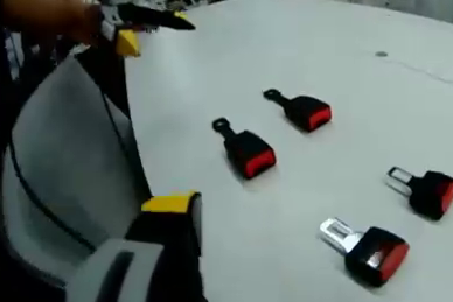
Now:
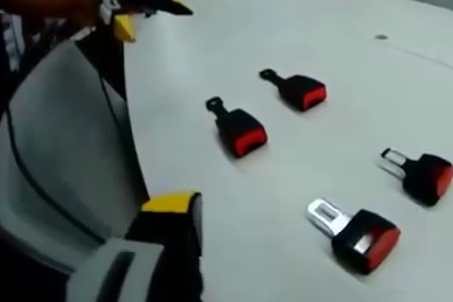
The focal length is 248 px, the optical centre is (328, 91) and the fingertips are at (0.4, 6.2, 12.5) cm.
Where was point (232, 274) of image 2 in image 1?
[247, 292]
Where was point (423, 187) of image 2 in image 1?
[428, 202]
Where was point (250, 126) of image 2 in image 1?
[259, 148]
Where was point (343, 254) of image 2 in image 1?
[356, 269]
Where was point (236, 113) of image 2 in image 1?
[244, 135]
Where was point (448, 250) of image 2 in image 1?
out of view
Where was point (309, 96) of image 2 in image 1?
[315, 117]
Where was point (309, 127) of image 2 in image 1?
[316, 148]
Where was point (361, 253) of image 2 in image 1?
[374, 267]
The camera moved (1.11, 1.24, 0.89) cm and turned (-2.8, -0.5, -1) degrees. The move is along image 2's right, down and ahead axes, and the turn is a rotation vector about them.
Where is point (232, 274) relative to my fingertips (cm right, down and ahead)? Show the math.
In image 1: (247, 292)
Lens distortion: too large to triangulate
Depth by eye ≈ 16.6 cm
Right of the camera ≈ -8.6 cm
Down from the camera ≈ 16.6 cm
Offset = (right, down, depth) - fingertips = (-8.6, 16.6, 16.6) - (0.4, 6.2, 12.5) = (-9.0, 10.4, 4.1) cm
Between the fingers? no
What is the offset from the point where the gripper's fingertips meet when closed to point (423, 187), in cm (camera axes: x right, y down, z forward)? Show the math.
In image 1: (428, 202)
Lens distortion: too large to triangulate
Depth by eye ≈ 22.8 cm
Right of the camera ≈ 9.8 cm
Down from the camera ≈ 9.9 cm
Offset = (right, down, depth) - fingertips = (9.8, 9.9, 22.8) - (0.4, 6.2, 12.5) = (9.4, 3.7, 10.3) cm
Between the fingers? no
